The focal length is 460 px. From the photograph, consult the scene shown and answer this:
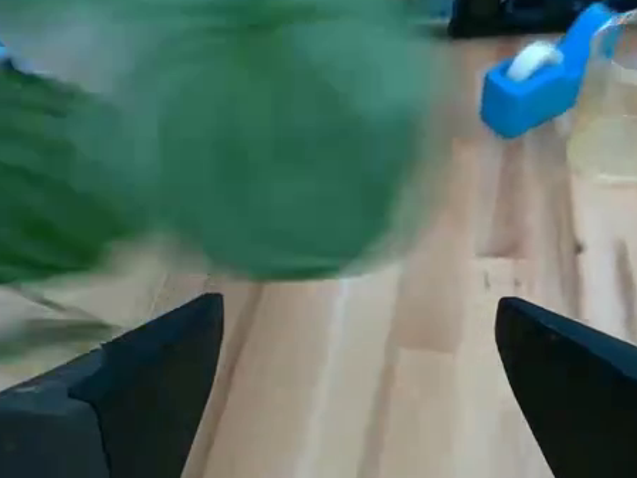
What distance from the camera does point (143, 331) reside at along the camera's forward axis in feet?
0.27

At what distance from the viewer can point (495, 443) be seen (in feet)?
0.95

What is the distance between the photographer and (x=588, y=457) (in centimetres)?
7.6

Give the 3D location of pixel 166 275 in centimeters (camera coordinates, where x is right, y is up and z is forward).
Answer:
(-14.7, -3.6, 44.4)

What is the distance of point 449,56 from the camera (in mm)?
558

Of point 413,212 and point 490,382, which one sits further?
point 413,212

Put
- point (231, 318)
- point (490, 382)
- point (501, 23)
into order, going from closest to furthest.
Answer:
point (490, 382) → point (231, 318) → point (501, 23)

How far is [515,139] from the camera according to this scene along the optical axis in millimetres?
449

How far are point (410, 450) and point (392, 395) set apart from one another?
0.04 m

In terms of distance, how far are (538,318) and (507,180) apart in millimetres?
360

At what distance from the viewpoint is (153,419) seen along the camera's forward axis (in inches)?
2.81

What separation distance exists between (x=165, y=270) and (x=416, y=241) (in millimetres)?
241

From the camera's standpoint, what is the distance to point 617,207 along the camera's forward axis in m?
0.38

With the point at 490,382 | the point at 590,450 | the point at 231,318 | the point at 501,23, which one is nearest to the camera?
the point at 590,450

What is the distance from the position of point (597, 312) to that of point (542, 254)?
60 mm

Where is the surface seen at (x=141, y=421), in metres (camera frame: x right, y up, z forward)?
(-0.026, -0.027, 0.067)

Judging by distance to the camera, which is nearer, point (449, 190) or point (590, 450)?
point (590, 450)

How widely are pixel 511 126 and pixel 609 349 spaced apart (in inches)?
16.16

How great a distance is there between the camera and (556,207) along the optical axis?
389 mm

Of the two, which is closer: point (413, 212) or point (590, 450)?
point (590, 450)

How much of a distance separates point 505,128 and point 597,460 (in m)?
0.42

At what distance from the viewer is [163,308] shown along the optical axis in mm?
420

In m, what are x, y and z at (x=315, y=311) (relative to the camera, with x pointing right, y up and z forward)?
(-0.003, -0.060, 0.381)
